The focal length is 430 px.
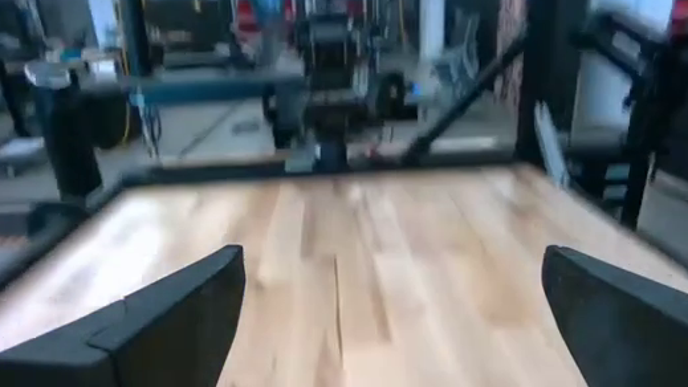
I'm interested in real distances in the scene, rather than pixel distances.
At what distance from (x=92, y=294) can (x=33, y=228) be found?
0.235 meters

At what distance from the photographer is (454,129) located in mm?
853

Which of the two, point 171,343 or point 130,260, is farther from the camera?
point 130,260

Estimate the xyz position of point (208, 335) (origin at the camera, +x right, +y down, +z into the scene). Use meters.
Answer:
(-0.027, 0.028, 0.086)

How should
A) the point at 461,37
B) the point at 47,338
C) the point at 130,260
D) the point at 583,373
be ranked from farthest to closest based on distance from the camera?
the point at 461,37 → the point at 130,260 → the point at 583,373 → the point at 47,338

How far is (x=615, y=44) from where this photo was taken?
2.397 ft

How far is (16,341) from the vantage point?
396 millimetres

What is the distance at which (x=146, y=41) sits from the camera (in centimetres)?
102.1

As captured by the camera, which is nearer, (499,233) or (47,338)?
(47,338)

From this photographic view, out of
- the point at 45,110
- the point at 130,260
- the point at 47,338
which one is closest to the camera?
the point at 47,338

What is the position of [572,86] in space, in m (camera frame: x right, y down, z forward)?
(0.409, -0.191, 0.750)

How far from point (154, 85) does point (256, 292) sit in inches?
30.07

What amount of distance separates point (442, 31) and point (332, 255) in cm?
371.5

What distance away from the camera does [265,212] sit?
63.5cm

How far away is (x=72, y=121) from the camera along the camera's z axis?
4.393 feet

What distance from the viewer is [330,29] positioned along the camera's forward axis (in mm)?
555

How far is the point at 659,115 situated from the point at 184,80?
993 millimetres

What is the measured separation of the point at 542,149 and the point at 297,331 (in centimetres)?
56.9

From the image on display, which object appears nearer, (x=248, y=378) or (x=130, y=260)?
(x=248, y=378)

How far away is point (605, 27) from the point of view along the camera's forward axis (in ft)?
2.367

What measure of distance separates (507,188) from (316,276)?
0.364 metres

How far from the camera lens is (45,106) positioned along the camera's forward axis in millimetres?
1301

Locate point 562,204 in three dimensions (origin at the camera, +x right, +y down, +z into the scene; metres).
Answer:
(0.315, 0.016, 0.607)
